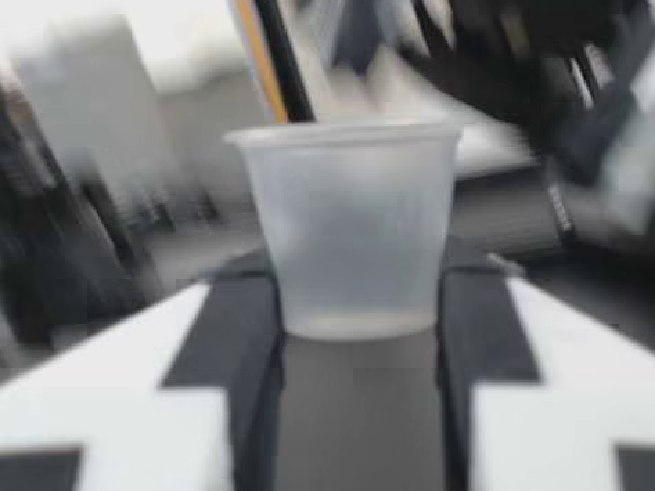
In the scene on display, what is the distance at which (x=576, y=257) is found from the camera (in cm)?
63.3

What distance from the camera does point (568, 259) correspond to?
0.634m

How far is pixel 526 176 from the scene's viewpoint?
2.769 ft

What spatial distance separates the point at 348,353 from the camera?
1.962 ft

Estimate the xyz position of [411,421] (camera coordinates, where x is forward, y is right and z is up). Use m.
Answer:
(0.494, 0.048, -0.099)

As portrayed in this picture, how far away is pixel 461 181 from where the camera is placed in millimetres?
889

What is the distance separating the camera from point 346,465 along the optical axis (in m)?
0.473

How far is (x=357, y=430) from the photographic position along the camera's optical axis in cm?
50.2

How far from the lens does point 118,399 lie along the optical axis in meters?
0.073

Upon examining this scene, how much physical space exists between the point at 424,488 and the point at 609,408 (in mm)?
381

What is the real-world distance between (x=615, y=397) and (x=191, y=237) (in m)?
0.886

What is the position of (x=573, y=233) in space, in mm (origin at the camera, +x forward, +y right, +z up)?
(677, 190, 10)

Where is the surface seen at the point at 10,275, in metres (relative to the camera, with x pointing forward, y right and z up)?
(0.729, -0.260, -0.025)

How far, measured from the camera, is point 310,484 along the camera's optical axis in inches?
18.37

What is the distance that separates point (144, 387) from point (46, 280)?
0.696 meters

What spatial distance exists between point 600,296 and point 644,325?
0.178 feet

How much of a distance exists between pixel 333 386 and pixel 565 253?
0.211 m

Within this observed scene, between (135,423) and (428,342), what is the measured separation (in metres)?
0.518
